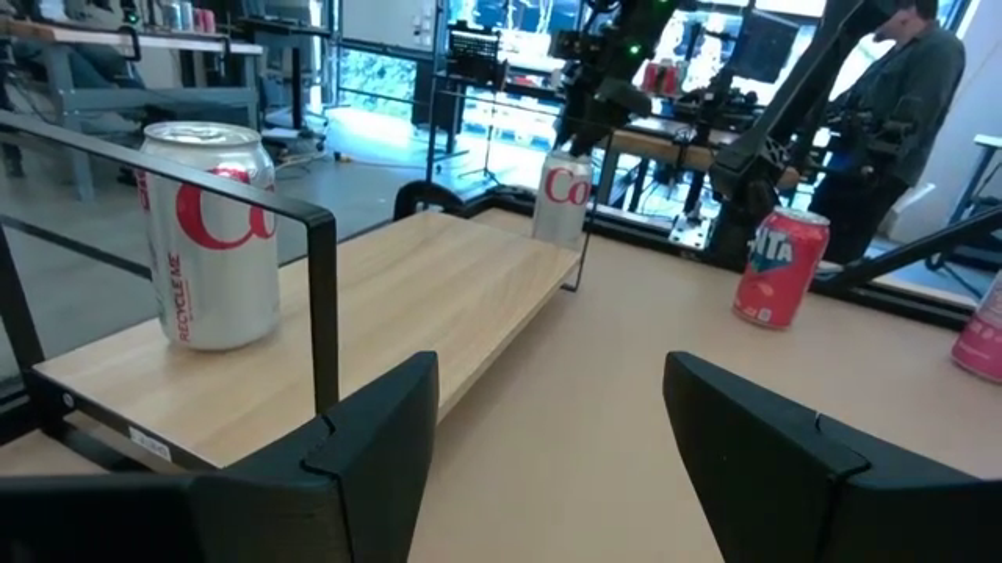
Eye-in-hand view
In the real world, how long is the red can located at (791, 240)?
Options: 12.6 cm | 5.8 cm
=> 12.6 cm
In this picture, how far from the camera is the black frame rail located at (54, 401)?
Options: 27.5 cm | 15.0 cm | 8.2 cm | 4.5 cm
=> 27.5 cm
Looking at the picture, what's the actual width of the red can located at (791, 240)?
Options: 6.5 cm | 10.8 cm
=> 6.5 cm
Which one is more in the foreground, the red can located at (791, 240) or the silver-and-white Coke can located at (565, 179)?
Options: the red can | the silver-and-white Coke can
=> the red can
